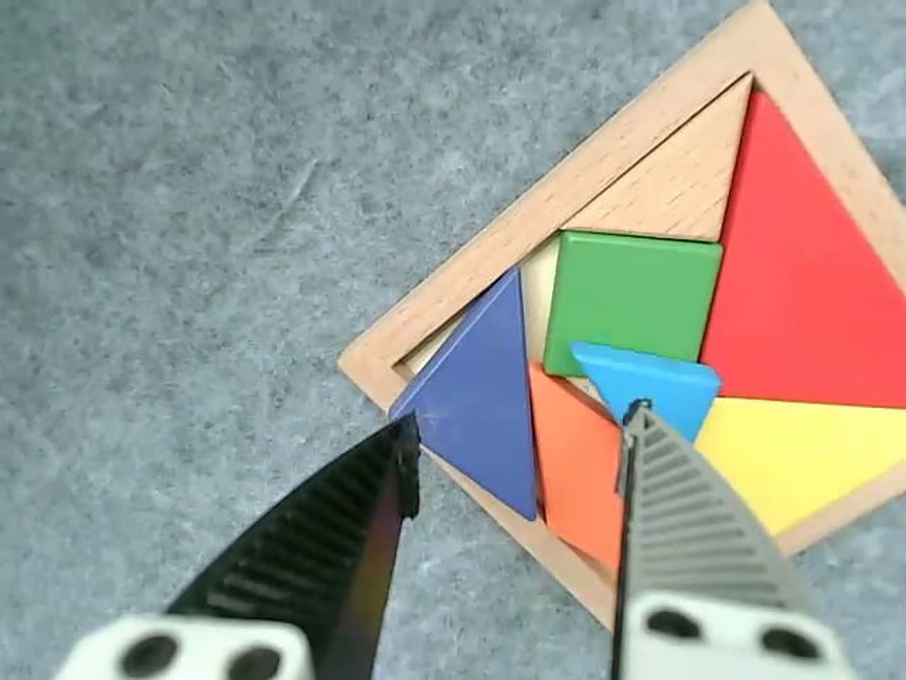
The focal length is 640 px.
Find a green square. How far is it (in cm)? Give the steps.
Position in the image: (636, 296)
Edges: (551, 302), (706, 315)
Span in the image = sqrt((706 - 551)^2 + (315 - 302)^2) = 156 px
Real span: about 3.5 cm
Distance from the camera = focal length * real span / span in the image = 640 * 3.5 / 156 = 14.4 cm
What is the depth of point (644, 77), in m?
0.139
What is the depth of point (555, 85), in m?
0.141
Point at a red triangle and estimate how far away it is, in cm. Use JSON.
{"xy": [793, 276], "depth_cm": 14.3}
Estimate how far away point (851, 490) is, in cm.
16.3
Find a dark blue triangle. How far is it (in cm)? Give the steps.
Position in the image: (482, 390)
Edges: (396, 403), (528, 393)
Span in the image = sqrt((528 - 396)^2 + (403 - 393)^2) = 132 px
Real span: about 3.2 cm
Distance from the camera = focal length * real span / span in the image = 640 * 3.2 / 132 = 15.5 cm
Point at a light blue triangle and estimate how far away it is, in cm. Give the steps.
Position in the image: (650, 380)
Edges: (589, 378), (711, 406)
Span in the image = sqrt((711 - 589)^2 + (406 - 378)^2) = 125 px
Real span: about 2.8 cm
Distance from the camera = focal length * real span / span in the image = 640 * 2.8 / 125 = 14.3 cm
